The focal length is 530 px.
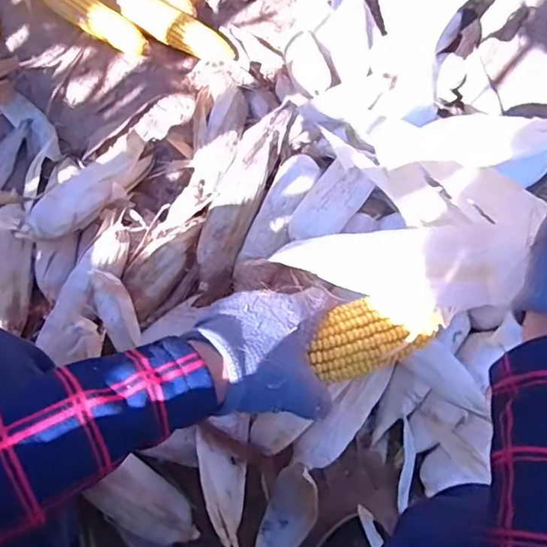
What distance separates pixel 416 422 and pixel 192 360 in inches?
19.03

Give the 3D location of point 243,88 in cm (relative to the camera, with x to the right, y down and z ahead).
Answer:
(-4.5, -27.7, 77.7)

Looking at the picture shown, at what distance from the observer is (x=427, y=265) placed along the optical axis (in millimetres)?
369

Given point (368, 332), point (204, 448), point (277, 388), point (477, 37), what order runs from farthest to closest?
point (477, 37), point (204, 448), point (368, 332), point (277, 388)

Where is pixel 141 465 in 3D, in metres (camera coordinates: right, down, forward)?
(-0.154, 0.222, 0.615)

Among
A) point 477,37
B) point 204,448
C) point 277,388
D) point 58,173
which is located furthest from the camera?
point 477,37

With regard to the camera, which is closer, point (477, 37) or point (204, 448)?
point (204, 448)

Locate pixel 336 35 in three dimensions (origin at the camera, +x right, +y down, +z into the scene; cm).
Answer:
(9.5, -35.8, 78.5)

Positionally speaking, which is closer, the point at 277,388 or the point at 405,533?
the point at 277,388

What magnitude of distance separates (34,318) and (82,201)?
0.163 m

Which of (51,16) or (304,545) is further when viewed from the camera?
(51,16)

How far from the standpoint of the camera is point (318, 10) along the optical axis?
0.885 meters

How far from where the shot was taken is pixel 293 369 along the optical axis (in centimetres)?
33.8

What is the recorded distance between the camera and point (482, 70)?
2.599ft

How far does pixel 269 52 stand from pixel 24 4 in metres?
0.403

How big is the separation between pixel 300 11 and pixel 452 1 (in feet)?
0.791

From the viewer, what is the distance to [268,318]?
1.132ft

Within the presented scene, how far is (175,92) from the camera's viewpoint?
80.7cm

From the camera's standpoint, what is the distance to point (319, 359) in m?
0.370

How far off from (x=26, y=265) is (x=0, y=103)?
0.895ft

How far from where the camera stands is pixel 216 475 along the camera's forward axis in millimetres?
614

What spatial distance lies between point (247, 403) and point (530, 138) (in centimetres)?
21.9

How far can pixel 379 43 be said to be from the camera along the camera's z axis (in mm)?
780
